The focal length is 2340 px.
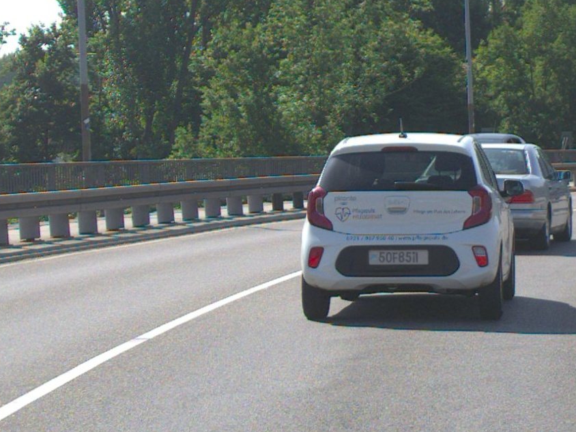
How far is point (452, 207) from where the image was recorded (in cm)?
1779

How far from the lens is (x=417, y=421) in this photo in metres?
12.4

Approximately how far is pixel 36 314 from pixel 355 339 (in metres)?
3.21

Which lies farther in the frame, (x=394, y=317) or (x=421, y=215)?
(x=394, y=317)

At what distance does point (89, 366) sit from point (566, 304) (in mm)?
6563

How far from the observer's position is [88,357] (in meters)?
15.5

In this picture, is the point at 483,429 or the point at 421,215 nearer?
the point at 483,429

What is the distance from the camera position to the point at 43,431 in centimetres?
1186

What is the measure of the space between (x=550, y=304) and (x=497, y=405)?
295 inches

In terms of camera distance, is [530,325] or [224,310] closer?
[530,325]

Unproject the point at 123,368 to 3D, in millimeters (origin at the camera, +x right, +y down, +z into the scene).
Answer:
(-1049, 966, 14959)

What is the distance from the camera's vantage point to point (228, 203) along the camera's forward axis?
4021 centimetres

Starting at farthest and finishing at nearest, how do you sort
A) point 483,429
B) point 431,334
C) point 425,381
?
point 431,334, point 425,381, point 483,429

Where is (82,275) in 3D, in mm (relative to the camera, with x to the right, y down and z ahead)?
(-2145, 617, 24503)

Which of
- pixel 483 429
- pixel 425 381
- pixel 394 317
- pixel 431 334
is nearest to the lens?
pixel 483 429

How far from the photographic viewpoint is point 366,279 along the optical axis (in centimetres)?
1782

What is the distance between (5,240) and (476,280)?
45.9 ft

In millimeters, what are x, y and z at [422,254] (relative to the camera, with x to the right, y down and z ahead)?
(1018, 292, 17786)

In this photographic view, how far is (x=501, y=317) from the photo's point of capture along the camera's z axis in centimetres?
1791

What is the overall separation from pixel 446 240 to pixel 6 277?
25.4 feet

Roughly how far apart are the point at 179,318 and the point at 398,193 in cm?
216

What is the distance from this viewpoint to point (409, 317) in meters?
19.0

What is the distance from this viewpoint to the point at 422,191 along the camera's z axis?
58.3 ft
